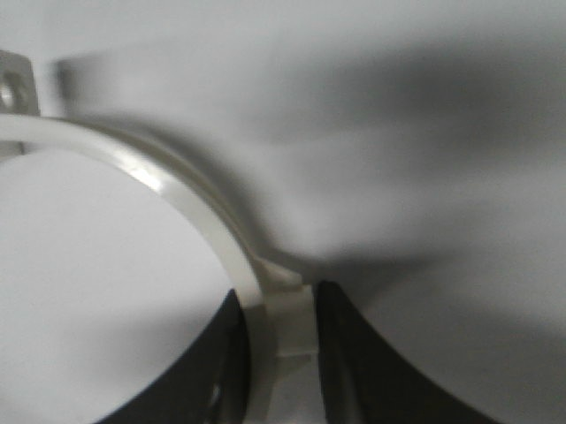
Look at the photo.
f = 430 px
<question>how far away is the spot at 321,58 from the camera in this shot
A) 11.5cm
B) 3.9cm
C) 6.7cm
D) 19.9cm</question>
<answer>A</answer>
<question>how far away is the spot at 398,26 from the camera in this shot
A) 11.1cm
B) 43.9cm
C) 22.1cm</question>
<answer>A</answer>
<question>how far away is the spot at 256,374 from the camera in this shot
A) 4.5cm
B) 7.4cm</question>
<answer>B</answer>
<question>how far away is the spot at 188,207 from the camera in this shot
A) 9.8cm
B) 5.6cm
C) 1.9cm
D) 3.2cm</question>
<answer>A</answer>
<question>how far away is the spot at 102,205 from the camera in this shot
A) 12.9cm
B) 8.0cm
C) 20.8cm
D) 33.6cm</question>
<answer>A</answer>
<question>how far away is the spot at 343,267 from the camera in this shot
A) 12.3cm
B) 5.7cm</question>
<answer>A</answer>
